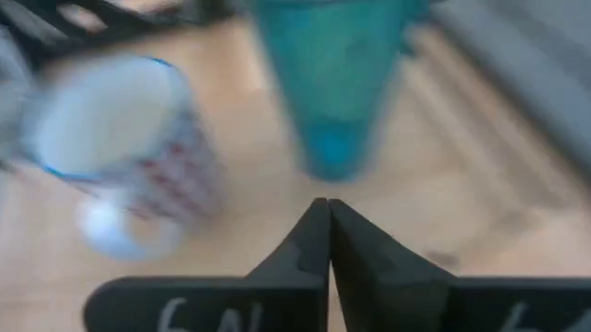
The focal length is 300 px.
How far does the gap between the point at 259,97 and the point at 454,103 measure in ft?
0.61

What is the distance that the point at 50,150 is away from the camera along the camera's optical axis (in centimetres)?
16.0

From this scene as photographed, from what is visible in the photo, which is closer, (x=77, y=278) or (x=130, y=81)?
(x=130, y=81)

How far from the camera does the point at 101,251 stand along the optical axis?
0.23 m

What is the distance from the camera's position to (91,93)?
0.590 ft

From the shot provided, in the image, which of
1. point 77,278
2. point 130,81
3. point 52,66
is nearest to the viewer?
point 130,81

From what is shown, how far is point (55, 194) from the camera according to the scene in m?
0.27

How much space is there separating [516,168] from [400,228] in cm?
10.9

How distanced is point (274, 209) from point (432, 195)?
12.2cm

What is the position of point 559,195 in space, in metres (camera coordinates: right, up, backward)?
(0.194, -0.022, -0.219)

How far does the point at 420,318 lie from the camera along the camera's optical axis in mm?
42

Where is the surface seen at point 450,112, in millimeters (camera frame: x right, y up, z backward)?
(140, 49, -272)

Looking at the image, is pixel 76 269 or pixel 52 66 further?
pixel 52 66

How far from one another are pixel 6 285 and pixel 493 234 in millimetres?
357

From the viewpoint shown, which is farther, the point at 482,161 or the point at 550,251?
the point at 482,161

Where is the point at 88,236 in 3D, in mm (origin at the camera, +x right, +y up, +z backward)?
(-166, -56, -241)

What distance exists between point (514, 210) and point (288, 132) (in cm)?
18.7

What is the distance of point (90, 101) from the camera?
0.18 m

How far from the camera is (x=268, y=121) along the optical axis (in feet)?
0.94

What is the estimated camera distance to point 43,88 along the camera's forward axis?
35.6cm

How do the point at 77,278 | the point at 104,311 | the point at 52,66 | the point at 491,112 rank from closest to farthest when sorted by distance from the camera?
the point at 104,311 → the point at 77,278 → the point at 491,112 → the point at 52,66

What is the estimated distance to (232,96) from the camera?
31.2cm

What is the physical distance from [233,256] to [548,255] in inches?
8.37
